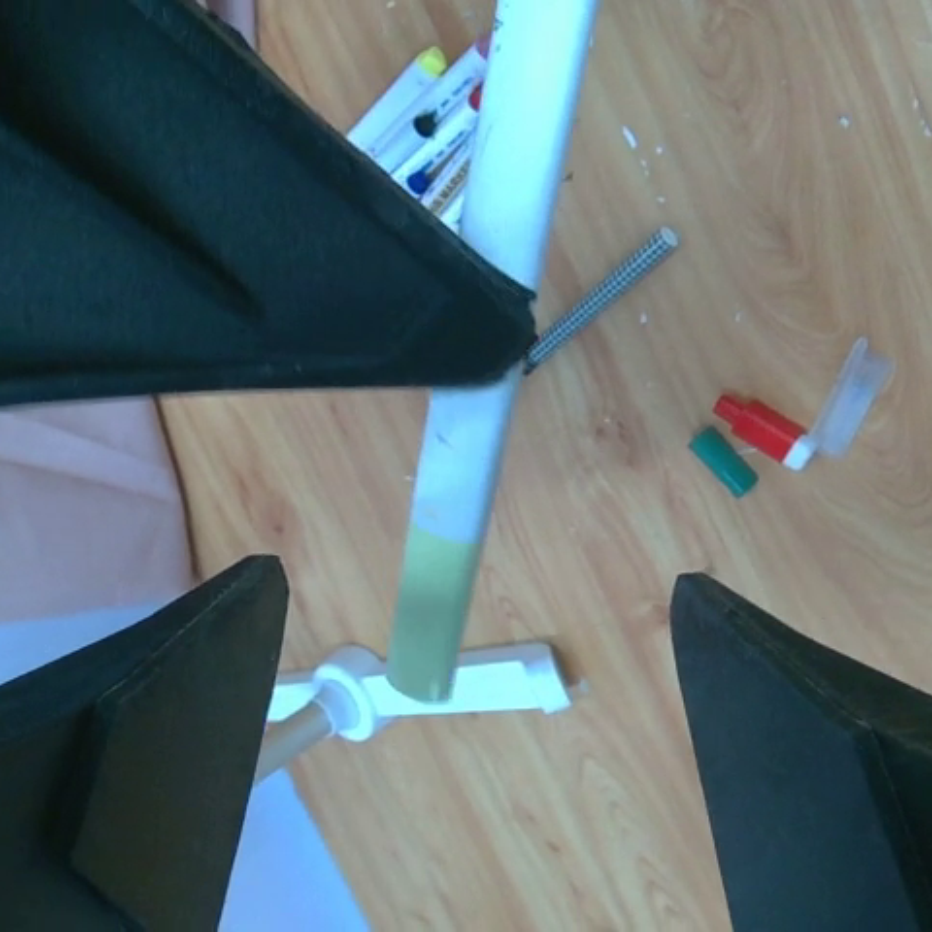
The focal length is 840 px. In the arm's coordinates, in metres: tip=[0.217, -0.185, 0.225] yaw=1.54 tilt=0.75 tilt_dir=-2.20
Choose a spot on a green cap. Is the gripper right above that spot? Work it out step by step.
Green cap: at (713, 451)
Where the gripper would land: (474, 578)
Offset right in the image ≈ -0.038 m (as if seen from straight overhead; perspective puts the point's pixel right of the landing spot)
Offset up in the image ≈ -0.062 m (as if seen from straight overhead; perspective puts the point's pixel above the landing spot)
Image right, in the arm's axes = (cos(yaw), sin(yaw)) = (cos(1.54), sin(1.54)) = (0.031, 1.000)
Image up, in the arm's axes = (-sin(yaw), cos(yaw)) = (-1.000, 0.031)
Move = offset right × image right + offset up × image up = -0.038 × (0.031, 1.000) + (-0.062) × (-1.000, 0.031) = (0.061, -0.040) m
New position = tip + move = (0.217, -0.185) + (0.061, -0.040) = (0.278, -0.225) m
Length of the move = √(0.061² + (-0.040)²) = 0.073 m
Lined up (within 0.02 m)? 0.073 ≥ 0.02, so no
